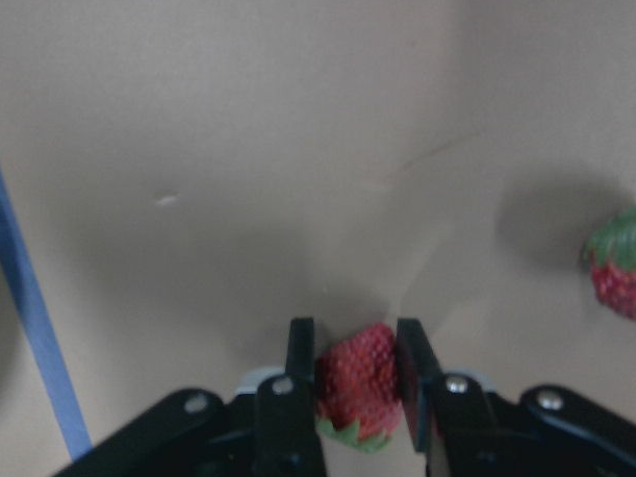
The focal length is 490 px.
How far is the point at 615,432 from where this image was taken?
95mm

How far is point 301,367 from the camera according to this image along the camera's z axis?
5.16 inches

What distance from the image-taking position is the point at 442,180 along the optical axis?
0.169 meters

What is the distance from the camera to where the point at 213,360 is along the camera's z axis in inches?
7.80

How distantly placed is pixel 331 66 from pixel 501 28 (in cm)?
5.3

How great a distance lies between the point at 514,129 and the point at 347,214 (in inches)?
2.48

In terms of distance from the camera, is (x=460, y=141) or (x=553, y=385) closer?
(x=553, y=385)

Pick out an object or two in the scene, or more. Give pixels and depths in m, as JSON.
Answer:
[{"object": "strawberry", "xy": [362, 382], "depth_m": 0.122}]

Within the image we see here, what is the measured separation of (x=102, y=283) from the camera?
184 millimetres

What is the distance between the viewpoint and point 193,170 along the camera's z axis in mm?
166

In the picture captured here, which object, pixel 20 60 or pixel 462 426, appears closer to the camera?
pixel 462 426

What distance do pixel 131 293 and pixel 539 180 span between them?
155mm

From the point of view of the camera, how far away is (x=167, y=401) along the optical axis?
10.5 cm

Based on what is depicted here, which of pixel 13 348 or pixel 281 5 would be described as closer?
pixel 281 5

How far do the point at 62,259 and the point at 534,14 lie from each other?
180 mm

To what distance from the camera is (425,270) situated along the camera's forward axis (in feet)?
0.599

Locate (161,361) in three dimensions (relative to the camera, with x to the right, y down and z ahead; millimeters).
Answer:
(-63, 50, 198)

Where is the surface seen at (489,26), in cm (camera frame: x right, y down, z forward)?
(5.3, -6.5, 14.8)
